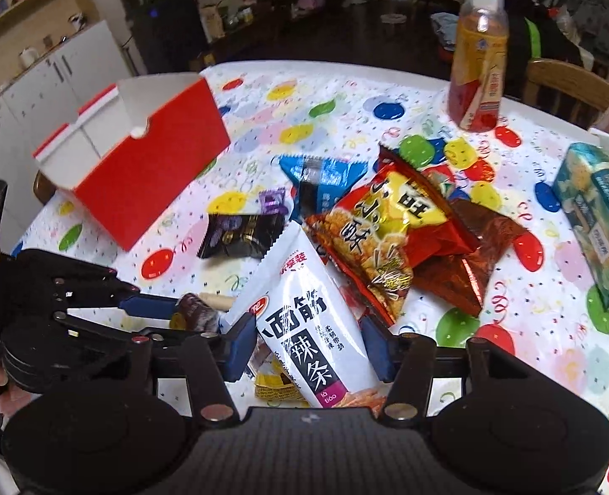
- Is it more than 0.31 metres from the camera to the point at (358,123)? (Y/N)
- Y
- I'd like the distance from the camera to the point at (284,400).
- approximately 0.207 metres
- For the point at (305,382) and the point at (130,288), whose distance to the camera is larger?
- the point at (130,288)
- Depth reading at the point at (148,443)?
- approximately 0.043 metres
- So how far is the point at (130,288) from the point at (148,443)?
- approximately 0.187 metres
